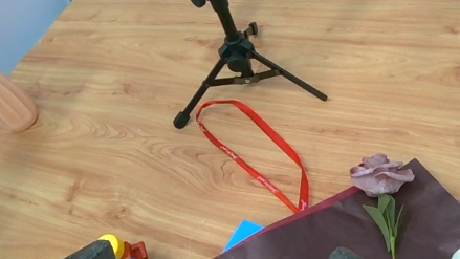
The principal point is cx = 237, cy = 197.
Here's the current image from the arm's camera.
(1) Please provide the camera-relative position of the dusty purple rose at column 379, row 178 as an (x, y, z) triple in mm, using the convention x right, y down, z forward.
Solution: (128, -17, 405)
